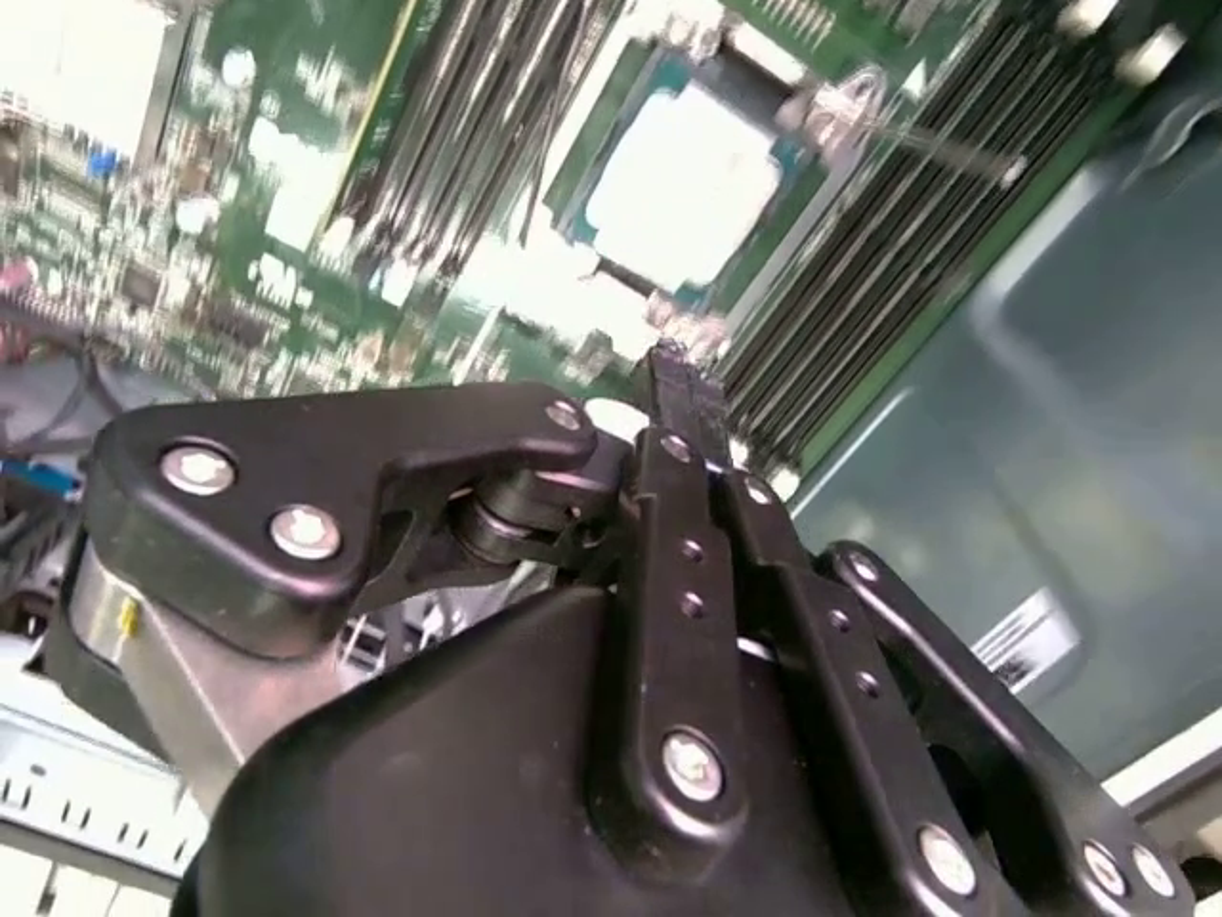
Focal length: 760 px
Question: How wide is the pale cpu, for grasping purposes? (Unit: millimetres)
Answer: Close to 43 millimetres.

